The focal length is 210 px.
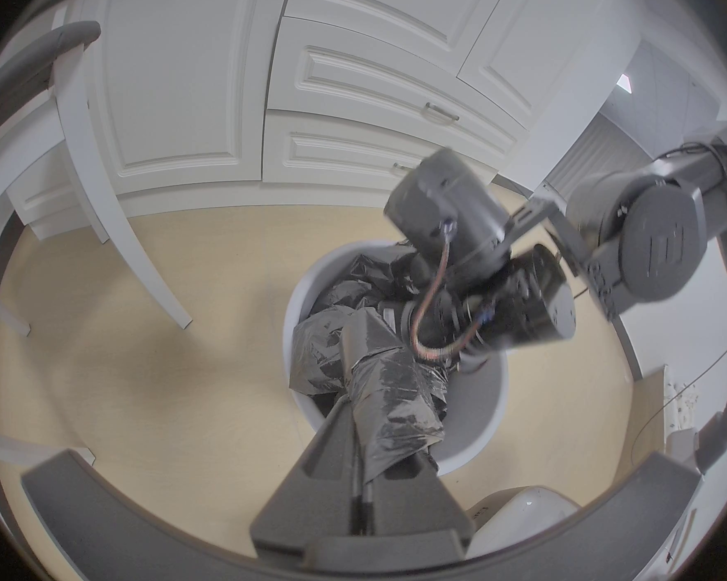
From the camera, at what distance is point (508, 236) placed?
0.354 feet

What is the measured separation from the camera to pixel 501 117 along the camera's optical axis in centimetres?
44.7

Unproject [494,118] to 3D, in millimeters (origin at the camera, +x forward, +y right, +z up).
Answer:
(447, 381, 495)

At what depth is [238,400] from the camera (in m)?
0.294

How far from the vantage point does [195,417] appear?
9.99 inches

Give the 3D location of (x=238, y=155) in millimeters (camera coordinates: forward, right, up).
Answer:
(383, -278, 300)

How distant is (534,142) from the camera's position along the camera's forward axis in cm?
116.5

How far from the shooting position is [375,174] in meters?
0.556

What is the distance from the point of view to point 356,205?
651mm

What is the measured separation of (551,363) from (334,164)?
3.190 feet

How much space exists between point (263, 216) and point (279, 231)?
0.236ft

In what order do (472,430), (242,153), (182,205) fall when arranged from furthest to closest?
(182,205) → (242,153) → (472,430)

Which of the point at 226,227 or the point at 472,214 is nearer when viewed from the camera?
the point at 472,214

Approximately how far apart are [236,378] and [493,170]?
0.967 metres

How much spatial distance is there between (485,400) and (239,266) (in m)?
0.485

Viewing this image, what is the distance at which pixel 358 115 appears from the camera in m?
0.384

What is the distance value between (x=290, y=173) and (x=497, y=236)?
51.5 centimetres

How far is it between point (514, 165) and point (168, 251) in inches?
83.72

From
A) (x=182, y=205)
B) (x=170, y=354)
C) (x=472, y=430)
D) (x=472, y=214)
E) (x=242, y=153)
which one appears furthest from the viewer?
(x=182, y=205)

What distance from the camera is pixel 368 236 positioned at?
60.2cm

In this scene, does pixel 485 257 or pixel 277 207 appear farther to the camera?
pixel 277 207

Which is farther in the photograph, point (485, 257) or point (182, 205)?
point (182, 205)

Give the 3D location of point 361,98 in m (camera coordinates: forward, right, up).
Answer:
(0.351, -0.002, 0.402)
